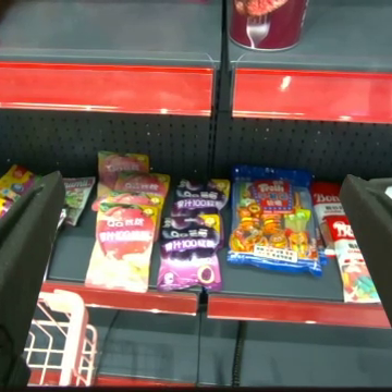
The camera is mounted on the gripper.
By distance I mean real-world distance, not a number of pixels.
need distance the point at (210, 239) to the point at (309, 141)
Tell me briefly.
Around 0.289 m.
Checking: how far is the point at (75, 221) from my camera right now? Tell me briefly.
Looks like 0.698 m.
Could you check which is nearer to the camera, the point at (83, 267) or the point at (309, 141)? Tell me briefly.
Looks like the point at (83, 267).
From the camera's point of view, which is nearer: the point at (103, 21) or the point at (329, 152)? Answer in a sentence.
The point at (103, 21) is the nearer one.
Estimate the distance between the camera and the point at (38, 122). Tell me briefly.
0.749 m from the camera.
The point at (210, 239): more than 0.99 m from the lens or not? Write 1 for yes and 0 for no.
0
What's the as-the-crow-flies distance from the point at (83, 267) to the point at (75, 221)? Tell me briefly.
Around 0.106 m.
